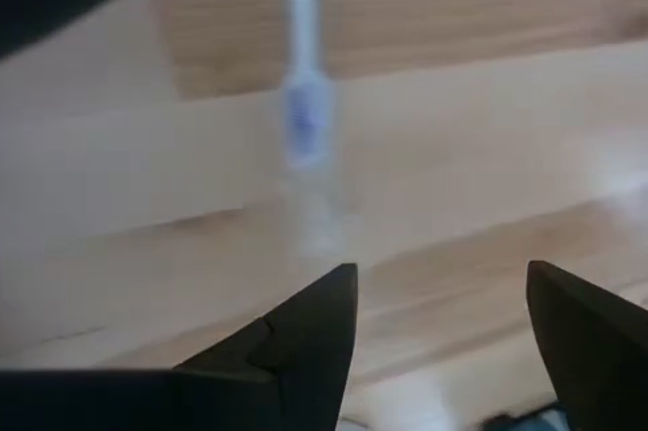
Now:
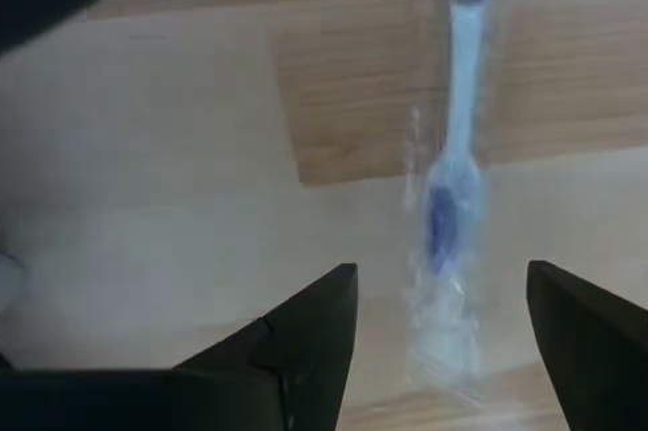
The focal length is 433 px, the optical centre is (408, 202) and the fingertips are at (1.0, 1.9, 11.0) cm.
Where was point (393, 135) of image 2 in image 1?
[253, 54]
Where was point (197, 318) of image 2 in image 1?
[102, 229]
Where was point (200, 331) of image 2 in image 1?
[107, 241]
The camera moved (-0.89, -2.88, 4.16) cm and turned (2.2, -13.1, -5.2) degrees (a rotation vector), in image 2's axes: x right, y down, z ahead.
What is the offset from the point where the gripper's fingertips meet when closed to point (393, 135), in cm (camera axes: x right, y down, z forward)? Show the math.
Same point in image 1: (253, 54)
Lens distortion: small
Without the rotation = (253, 54) rotated by (-2.2, 13.1, 5.2) degrees = (371, 71)
Disparity in y = 71 - 135 = -64 px
Pixels from centre = 71 - 202 = -131 px
Depth = (focal length * move down - pixels from centre * move ahead) / disparity = (433 * (-2.88) - (-131) * 4.16) / (-64) = (-1247.04 - (-544.96)) / (-64) = -702.08 / (-64) = 11.0 cm
Right of the camera = (x - centre x) * depth / focal length = (393 - 408) * 11.0 / 433 = -0.4 cm
Down from the camera = (y - centre y) * depth / focal length = (135 - 202) * 11.0 / 433 = -1.7 cm
Offset = (right, down, depth) - fingertips = (-0.4, -1.7, 11.0) - (1.0, 1.9, 11.0) = (-1.4, -3.6, 0.0) cm
Between the fingers? no
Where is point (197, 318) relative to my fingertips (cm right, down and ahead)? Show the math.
Same point in image 1: (102, 229)
Lens distortion: small
Without the rotation = (102, 229) rotated by (-2.2, 13.1, 5.2) degrees = (230, 221)
Disparity in y = 221 - 318 = -97 px
Pixels from centre = 221 - 202 = 19 px
Depth = (focal length * move down - pixels from centre * move ahead) / disparity = (433 * (-2.88) - 19 * 4.16) / (-97) = (-1247.04 - 79.04) / (-97) = -1326.08 / (-97) = 13.7 cm
Right of the camera = (x - centre x) * depth / focal length = (197 - 408) * 13.7 / 433 = -6.7 cm
Down from the camera = (y - centre y) * depth / focal length = (318 - 202) * 13.7 / 433 = 3.7 cm
Offset = (right, down, depth) - fingertips = (-6.7, 3.7, 13.7) - (1.0, 1.9, 11.0) = (-7.7, 1.8, 2.7) cm
Between the fingers? no
